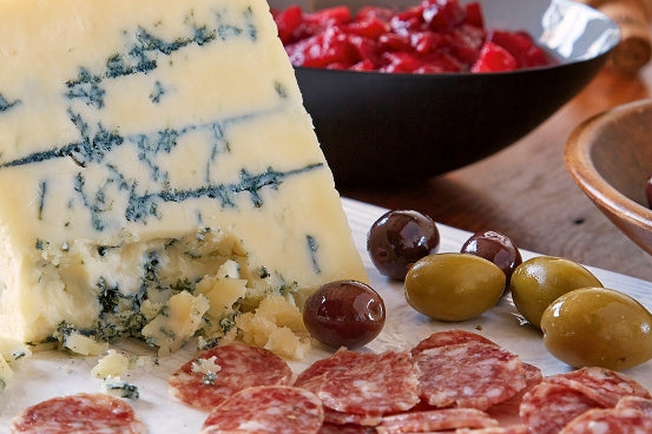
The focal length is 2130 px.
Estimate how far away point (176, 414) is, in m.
0.543
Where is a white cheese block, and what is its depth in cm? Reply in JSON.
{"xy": [107, 157], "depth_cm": 57.9}
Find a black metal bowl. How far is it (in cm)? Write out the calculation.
Pixel: (436, 104)
Opposite edges: (297, 80), (603, 64)
Apparent size = sqrt((603 - 297)^2 + (80 - 64)^2) = 306 px
Physical size: about 9.6 cm
Distance from the camera = focal length * physical size / apparent size = 2130 * 9.6 / 306 = 66.8 cm
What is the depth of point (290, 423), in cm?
52.6
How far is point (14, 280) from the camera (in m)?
0.568
